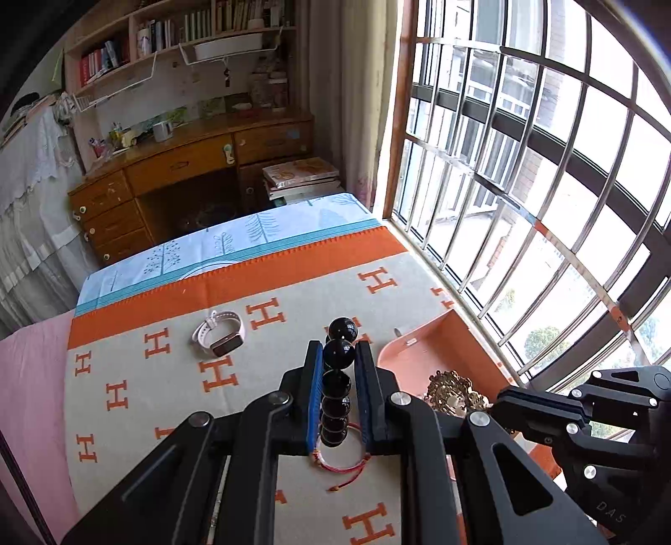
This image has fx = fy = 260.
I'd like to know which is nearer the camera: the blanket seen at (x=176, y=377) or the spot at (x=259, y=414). The spot at (x=259, y=414)
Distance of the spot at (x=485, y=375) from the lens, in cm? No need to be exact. Approx. 26 cm
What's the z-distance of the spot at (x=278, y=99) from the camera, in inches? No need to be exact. Approx. 39 in
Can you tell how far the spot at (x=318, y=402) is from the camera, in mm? Approx. 85 mm
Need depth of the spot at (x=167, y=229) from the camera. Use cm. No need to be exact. Approx. 114 cm
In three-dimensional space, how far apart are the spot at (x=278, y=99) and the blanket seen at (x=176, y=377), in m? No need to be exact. Approx. 1.24 m
